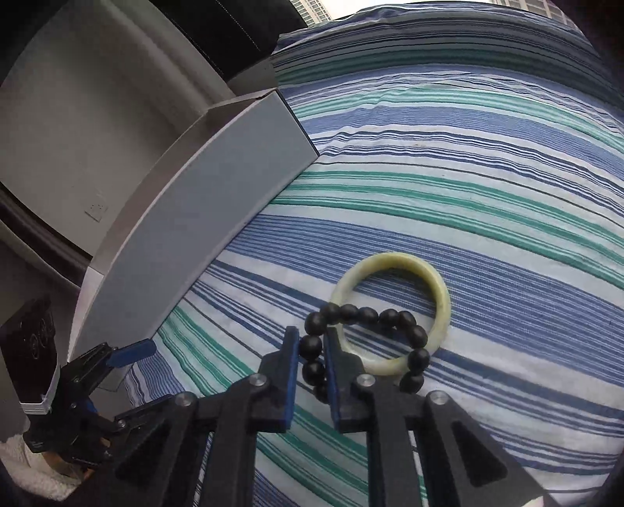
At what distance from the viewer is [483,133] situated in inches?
6.53

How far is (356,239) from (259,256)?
96 millimetres

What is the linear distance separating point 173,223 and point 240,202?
7.6 centimetres

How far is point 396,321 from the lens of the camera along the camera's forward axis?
0.130 metres

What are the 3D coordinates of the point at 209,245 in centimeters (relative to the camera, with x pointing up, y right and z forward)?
(2.7, -11.1, 25.3)

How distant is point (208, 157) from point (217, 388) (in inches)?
8.32

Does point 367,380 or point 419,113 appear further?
point 419,113

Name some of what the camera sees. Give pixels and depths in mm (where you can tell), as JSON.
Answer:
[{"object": "pale yellow-green jade bangle", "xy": [441, 289]}, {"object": "black bead bracelet", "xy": [367, 316]}, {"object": "white open-top box", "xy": [218, 183], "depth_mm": 220}]

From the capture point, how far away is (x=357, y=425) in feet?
0.203

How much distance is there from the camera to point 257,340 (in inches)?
7.22

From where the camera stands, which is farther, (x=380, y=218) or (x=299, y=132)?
(x=299, y=132)

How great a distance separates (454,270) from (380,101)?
280 millimetres

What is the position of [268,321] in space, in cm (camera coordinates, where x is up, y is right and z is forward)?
(-4.2, -3.1, 18.7)

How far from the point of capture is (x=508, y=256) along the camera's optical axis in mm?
117

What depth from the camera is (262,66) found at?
0.508 metres

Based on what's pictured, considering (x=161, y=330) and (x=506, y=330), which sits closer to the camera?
(x=506, y=330)

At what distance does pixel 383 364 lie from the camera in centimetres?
12.4

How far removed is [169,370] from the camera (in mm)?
219
